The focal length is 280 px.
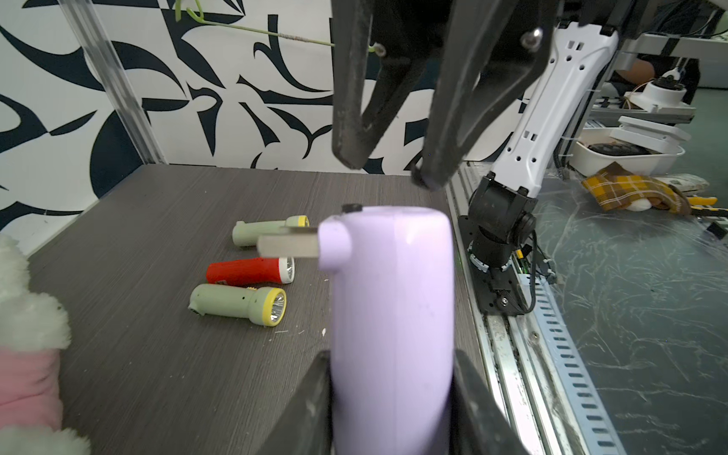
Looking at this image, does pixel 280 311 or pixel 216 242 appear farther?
pixel 216 242

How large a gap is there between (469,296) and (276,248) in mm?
415

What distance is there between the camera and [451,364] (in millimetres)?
81

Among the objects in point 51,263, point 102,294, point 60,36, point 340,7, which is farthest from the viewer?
point 60,36

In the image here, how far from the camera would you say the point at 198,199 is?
61.9 centimetres

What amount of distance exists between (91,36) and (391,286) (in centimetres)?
83.9

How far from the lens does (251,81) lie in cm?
63.9

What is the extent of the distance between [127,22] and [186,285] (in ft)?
1.731

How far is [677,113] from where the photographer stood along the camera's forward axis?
87.1 cm

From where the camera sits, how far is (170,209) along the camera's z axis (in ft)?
1.964

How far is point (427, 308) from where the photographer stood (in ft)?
0.235

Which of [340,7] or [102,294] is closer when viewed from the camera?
[340,7]

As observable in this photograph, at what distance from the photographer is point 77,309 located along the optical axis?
43.8 cm

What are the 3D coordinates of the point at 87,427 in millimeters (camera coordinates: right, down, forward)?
(-285, 193, 336)

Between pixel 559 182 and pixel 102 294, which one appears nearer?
pixel 102 294

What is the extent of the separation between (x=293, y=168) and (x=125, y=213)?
350 mm

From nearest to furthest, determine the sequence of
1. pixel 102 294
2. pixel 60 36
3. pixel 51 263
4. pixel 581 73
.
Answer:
pixel 581 73 → pixel 102 294 → pixel 51 263 → pixel 60 36

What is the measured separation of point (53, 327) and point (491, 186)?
0.491 meters

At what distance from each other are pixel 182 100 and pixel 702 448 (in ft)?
3.303

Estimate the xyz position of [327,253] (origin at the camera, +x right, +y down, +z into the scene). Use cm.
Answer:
(-0.8, 0.6, 6.9)

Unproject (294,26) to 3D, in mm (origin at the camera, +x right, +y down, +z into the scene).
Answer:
(-138, -381, 562)

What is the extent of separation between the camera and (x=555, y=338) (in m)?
0.382

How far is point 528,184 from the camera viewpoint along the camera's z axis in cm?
34.6
